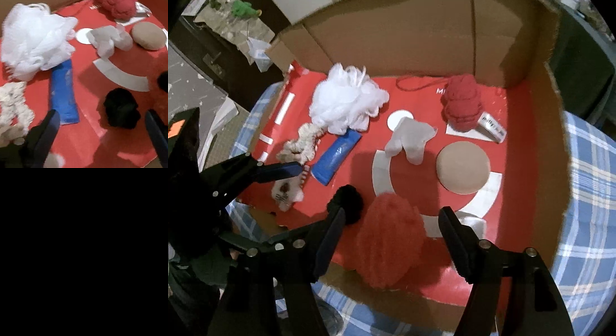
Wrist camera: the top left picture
1. Estimate the black pompom seen at (121, 107)'s real width, not how big it looks in the image. (Unit: centimeters) A rough figure will do.
3 cm
2. What's the depth of the black pompom seen at (121, 107) in this frame? (Unit: centimeters) A rough figure will do.
14 cm
